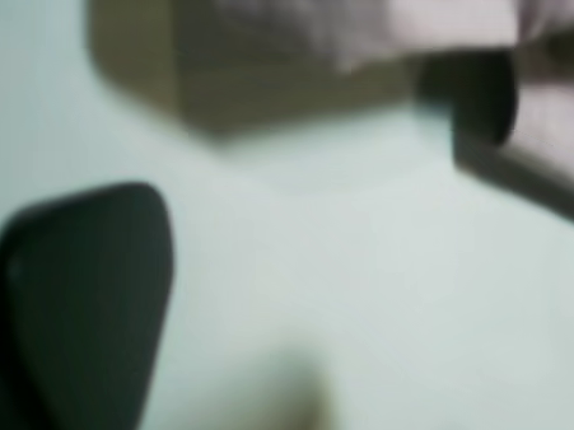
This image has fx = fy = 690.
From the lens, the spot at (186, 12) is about 16.2 centimeters away.
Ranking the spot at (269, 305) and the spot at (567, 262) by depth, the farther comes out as the spot at (567, 262).
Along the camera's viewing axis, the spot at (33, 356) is 7.6 centimeters out.
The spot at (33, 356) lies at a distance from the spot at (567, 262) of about 17.6 centimeters.
